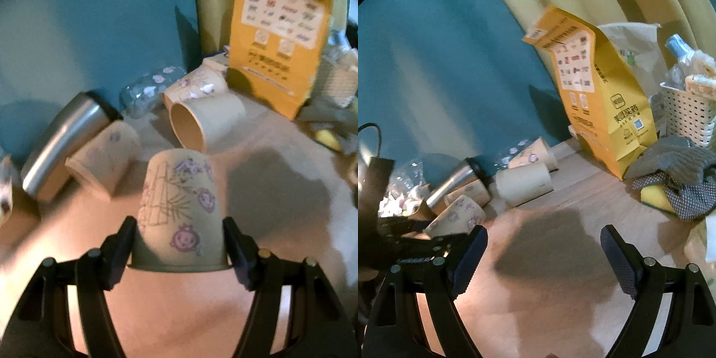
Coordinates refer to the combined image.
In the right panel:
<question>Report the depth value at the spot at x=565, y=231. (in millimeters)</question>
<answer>223 mm.</answer>
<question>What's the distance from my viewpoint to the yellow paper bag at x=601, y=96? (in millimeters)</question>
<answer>173 mm.</answer>
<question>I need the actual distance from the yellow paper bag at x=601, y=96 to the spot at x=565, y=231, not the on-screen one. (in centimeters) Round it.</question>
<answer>18 cm.</answer>
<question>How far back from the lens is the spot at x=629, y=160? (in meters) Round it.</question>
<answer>0.22 m.</answer>
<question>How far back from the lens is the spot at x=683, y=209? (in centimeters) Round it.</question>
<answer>13 cm.</answer>
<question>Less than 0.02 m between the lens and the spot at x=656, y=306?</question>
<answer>No.</answer>
